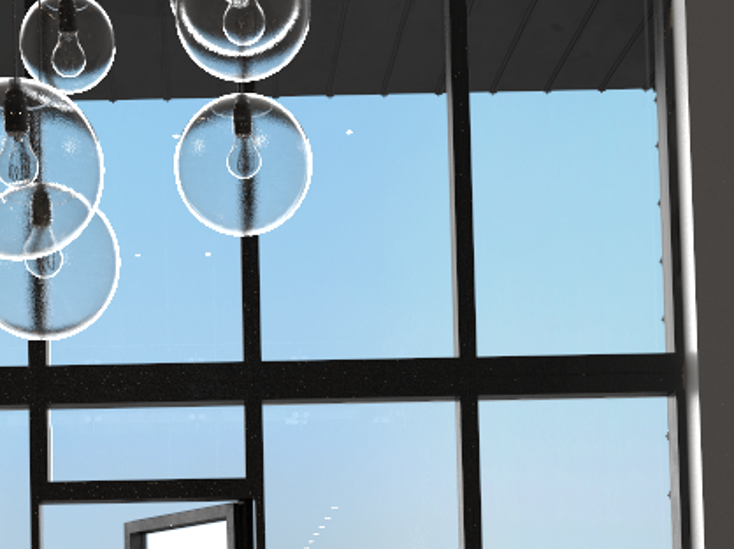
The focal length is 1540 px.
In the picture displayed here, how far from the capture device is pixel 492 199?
6.54 m

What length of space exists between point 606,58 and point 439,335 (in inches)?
52.5

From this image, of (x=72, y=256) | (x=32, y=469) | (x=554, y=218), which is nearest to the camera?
(x=72, y=256)

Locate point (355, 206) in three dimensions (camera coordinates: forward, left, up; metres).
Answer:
(6.48, 0.05, 0.27)

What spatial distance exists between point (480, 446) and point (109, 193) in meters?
1.82

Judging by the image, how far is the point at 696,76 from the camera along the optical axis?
6457 millimetres

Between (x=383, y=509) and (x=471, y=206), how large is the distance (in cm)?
126

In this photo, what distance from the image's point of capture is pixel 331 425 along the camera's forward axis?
624cm

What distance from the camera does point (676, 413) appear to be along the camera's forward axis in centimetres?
628

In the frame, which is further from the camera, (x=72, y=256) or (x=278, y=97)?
(x=278, y=97)

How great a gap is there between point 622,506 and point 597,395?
45 cm

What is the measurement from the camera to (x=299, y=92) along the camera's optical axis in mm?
6579

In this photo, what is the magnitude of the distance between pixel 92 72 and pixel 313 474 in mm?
3617

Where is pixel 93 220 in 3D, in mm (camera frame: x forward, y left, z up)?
(2365, 412, 83)

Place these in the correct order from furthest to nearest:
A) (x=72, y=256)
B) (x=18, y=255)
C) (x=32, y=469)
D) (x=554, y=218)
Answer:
(x=554, y=218) → (x=32, y=469) → (x=72, y=256) → (x=18, y=255)

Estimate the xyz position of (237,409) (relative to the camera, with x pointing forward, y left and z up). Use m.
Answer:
(6.21, 0.51, -0.53)

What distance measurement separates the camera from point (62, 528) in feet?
76.0

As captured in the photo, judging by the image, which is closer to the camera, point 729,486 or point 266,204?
point 266,204

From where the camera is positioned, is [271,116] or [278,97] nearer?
[271,116]

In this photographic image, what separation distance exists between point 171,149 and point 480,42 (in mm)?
1336

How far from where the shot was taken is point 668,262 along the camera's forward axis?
21.2ft

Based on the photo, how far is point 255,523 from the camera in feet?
19.9

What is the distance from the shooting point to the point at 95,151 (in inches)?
83.4
